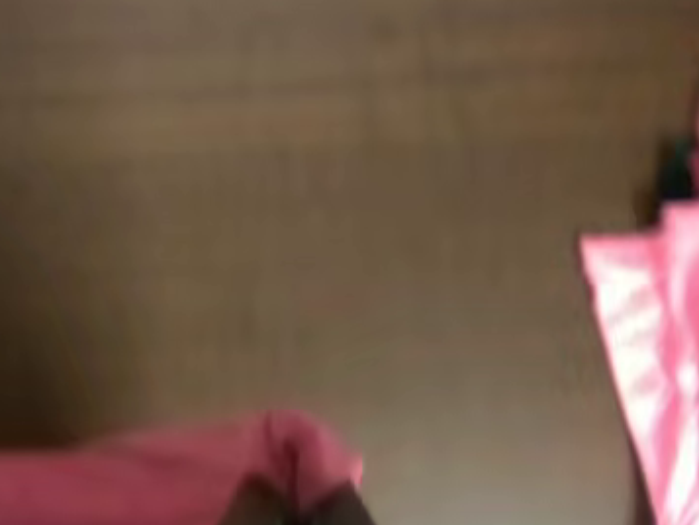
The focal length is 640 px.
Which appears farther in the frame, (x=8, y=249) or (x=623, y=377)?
(x=623, y=377)

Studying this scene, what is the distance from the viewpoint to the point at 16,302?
14.51 inches

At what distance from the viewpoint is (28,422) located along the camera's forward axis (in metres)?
0.355

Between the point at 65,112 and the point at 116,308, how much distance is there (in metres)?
0.134

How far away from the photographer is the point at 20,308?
0.368 metres

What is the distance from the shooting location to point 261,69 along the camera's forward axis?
1.375 feet

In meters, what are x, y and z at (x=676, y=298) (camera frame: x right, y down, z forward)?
(0.198, 0.022, 0.403)

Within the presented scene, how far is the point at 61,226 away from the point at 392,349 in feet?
0.717

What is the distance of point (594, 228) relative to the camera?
0.423 meters

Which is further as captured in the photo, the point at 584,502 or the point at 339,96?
the point at 339,96

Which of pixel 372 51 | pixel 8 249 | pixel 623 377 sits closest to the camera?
pixel 8 249

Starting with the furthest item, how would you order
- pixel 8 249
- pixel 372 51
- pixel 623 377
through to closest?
pixel 372 51
pixel 623 377
pixel 8 249

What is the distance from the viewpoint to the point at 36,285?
0.372 metres

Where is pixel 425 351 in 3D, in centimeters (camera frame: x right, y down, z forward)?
(4.5, 5.4, 39.3)

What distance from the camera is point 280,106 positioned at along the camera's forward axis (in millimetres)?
415

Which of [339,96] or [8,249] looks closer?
[8,249]

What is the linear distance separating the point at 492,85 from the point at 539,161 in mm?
61

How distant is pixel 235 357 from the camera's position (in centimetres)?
37.8

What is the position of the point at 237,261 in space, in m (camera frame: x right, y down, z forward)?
(-0.070, -0.001, 0.390)

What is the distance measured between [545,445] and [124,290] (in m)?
0.270

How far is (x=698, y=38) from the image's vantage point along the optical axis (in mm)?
463

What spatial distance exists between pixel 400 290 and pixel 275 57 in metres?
0.176

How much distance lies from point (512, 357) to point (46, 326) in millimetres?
284
